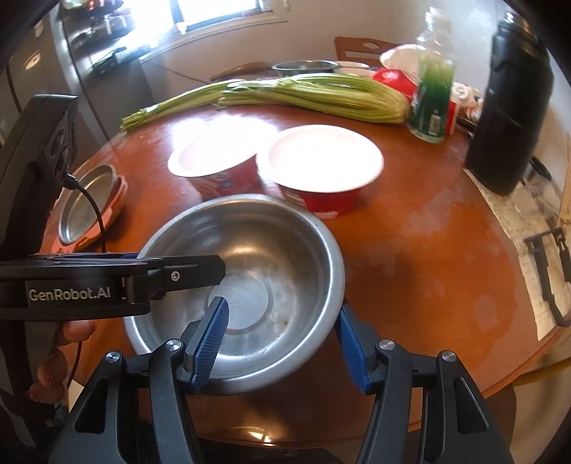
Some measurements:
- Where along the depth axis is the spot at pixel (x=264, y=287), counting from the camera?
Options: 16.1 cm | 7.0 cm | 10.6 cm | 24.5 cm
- 16.1 cm
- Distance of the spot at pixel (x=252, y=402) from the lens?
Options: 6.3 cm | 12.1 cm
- 12.1 cm
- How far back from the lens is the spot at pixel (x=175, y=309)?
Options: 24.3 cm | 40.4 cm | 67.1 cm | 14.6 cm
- 14.6 cm
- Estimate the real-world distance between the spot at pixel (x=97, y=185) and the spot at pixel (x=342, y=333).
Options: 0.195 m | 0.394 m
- 0.394 m
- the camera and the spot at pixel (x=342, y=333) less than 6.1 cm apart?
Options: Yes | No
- No
